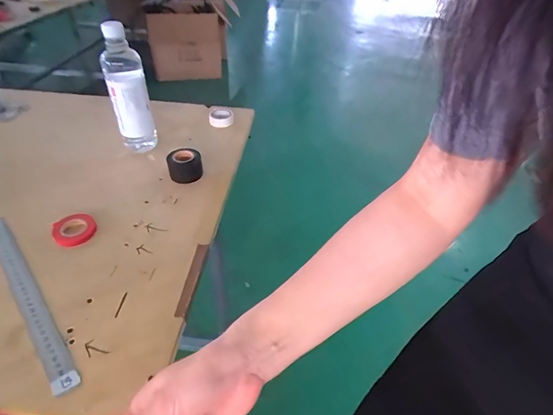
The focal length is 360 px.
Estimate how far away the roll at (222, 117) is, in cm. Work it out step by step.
Opposite edges: (208, 117), (233, 117)
Real span ≈ 5.8 cm
Span in the image = 233 − 208 = 25 px
Depth = focal length × real span ÷ span in the image = 360 × 5.8 ÷ 25 = 83.5 cm
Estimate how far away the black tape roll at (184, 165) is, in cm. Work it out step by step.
Opposite edges: (167, 165), (202, 165)
Real span ≈ 6.3 cm
Span in the image = 202 − 167 = 35 px
Depth = focal length × real span ÷ span in the image = 360 × 6.3 ÷ 35 = 64.8 cm
